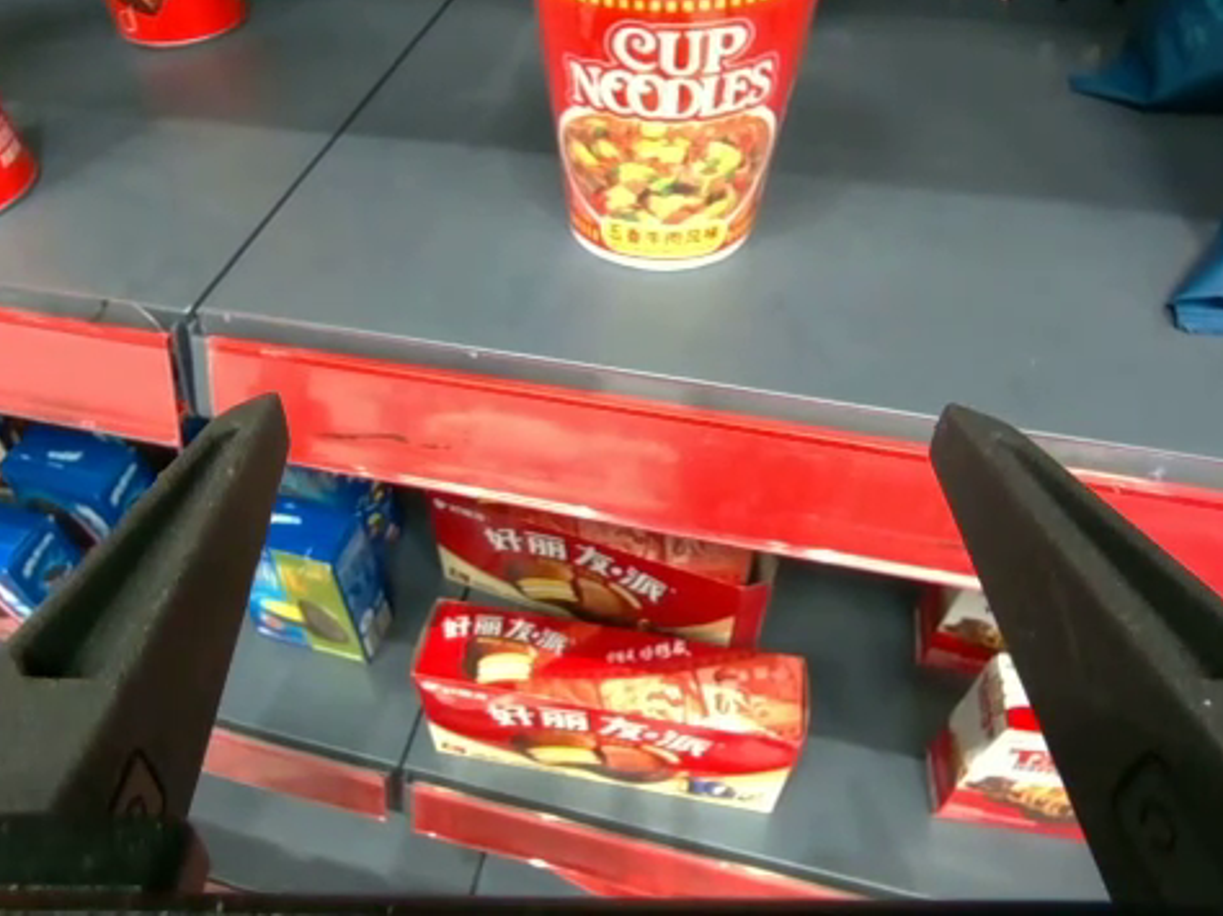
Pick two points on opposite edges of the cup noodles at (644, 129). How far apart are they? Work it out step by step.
True span ≈ 7.2 cm
Endpoints: (556, 129), (780, 129)
Apparent span = 780 - 556 = 224 px
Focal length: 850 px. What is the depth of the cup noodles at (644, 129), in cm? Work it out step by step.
Distance = focal length * true span / apparent span = 850 * 7.2 / 224 = 27.3 cm
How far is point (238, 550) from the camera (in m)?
0.105
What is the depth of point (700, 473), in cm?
26.6
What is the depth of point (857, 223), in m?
0.319
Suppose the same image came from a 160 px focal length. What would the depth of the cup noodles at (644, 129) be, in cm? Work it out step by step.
Distance = focal length * true span / apparent span = 160 * 7.2 / 224 = 5.1 cm
